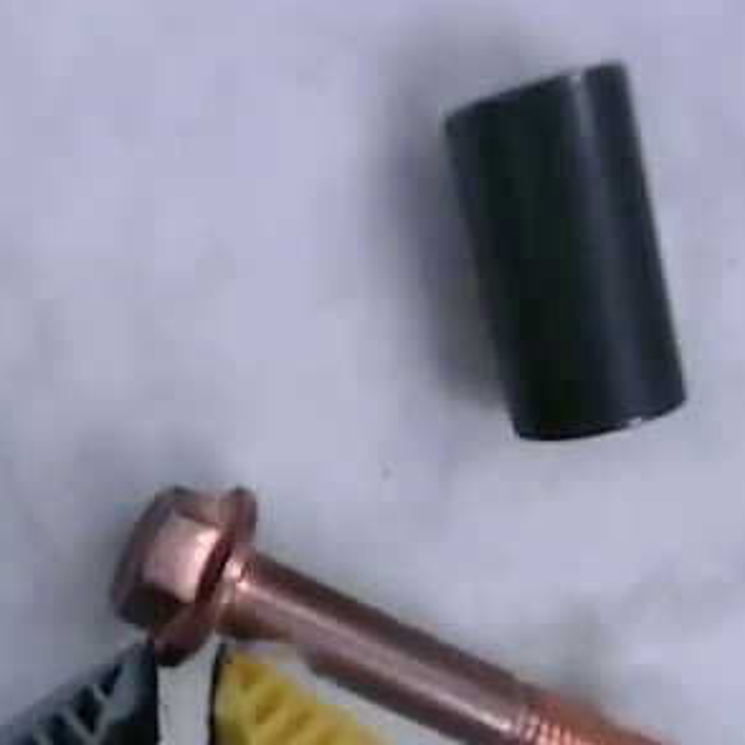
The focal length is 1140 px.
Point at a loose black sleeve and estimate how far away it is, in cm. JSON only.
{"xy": [566, 249], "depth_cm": 11.6}
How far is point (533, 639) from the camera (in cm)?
13.9
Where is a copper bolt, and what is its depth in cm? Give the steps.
Position in the image: (401, 667)
Opposite edges: (127, 542), (636, 730)
Span in pixels = sqrt((636 - 127)^2 + (730 - 542)^2) = 543 px
Physical span: about 6.7 cm
Depth = focal length * physical span / span in pixels = 1140 * 6.7 / 543 = 14.1 cm
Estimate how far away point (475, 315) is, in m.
0.132
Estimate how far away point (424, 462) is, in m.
0.134
